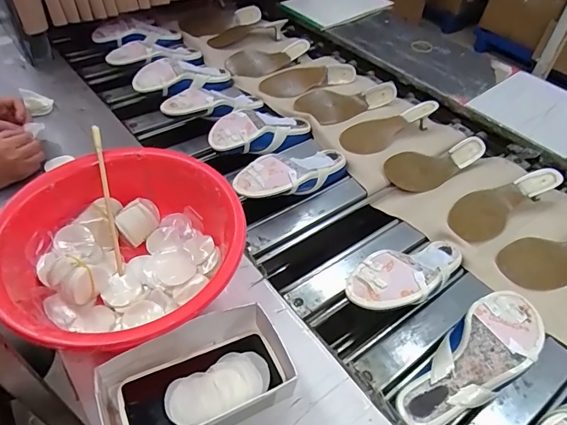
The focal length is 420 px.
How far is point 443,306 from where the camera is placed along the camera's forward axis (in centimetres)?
60.4

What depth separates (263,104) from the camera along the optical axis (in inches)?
36.61

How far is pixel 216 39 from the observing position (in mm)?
1191

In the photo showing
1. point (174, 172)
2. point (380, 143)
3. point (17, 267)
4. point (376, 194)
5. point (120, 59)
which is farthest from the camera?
point (120, 59)

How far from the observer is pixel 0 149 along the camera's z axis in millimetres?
646

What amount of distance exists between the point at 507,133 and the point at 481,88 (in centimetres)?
16.0

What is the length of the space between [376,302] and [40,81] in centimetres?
88.6

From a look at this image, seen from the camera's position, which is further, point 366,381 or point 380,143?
point 380,143

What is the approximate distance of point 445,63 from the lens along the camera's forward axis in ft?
3.384

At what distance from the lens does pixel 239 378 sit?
1.482 ft

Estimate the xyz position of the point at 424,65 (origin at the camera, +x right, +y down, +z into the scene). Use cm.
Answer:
(35.0, -36.5, 104.2)

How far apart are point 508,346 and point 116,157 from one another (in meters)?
0.555

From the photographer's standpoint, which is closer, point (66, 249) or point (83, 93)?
point (66, 249)

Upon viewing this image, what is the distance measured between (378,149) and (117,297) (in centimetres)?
57.3

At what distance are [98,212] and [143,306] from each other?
15.2 cm

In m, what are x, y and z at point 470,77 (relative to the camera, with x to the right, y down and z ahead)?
(0.444, -0.320, 0.998)

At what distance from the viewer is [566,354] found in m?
0.560

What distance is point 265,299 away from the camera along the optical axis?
0.557 metres

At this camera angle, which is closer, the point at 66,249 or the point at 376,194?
the point at 66,249

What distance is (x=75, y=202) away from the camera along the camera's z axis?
0.572 meters

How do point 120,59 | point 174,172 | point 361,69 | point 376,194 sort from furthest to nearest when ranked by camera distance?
point 361,69 → point 120,59 → point 376,194 → point 174,172

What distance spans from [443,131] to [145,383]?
78.1cm

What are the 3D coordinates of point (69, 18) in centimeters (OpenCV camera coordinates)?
(-51.4, -46.5, 100.9)
